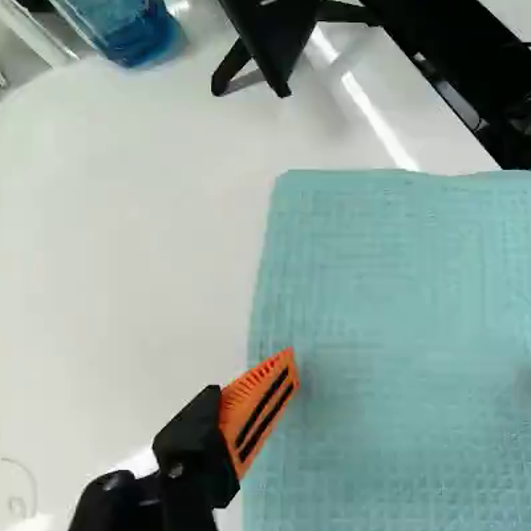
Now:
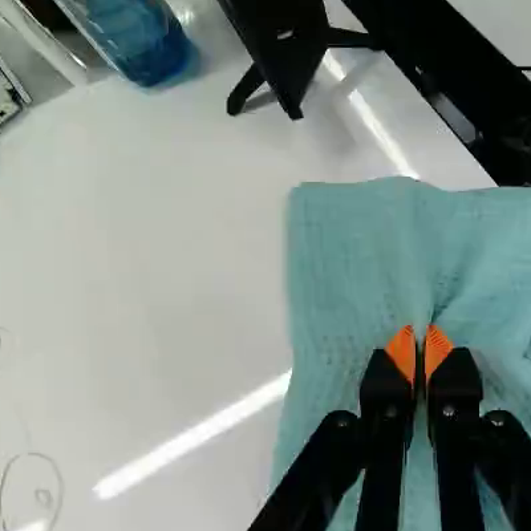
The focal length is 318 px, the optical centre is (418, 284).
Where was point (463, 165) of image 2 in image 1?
[466, 148]
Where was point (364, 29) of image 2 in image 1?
[359, 3]
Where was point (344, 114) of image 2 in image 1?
[337, 96]
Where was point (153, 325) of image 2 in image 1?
[131, 322]
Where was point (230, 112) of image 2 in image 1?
[214, 92]
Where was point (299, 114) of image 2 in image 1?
[287, 92]
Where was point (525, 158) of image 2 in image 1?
out of view
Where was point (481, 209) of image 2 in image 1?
[483, 195]
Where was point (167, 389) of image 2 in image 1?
[146, 391]
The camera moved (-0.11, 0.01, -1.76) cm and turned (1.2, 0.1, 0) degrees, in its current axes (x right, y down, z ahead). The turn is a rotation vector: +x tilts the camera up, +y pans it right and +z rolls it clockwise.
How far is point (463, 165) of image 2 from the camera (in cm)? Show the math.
Match in image 1: (466, 148)
Lens distortion: small
Corrected for the turn = (466, 148) rotated by (-1.2, -0.1, 0) degrees = (465, 156)
Disparity in y = 156 − 165 = -9 px, too small to triangulate
Estimated depth ≈ 26.4 cm
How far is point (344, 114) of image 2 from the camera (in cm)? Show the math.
Match in image 1: (337, 96)
Lens distortion: small
Corrected for the turn = (337, 96) rotated by (-1.2, -0.1, 0) degrees = (337, 105)
Disparity in y = 105 − 114 = -9 px, too small to triangulate
Estimated depth ≈ 28.0 cm
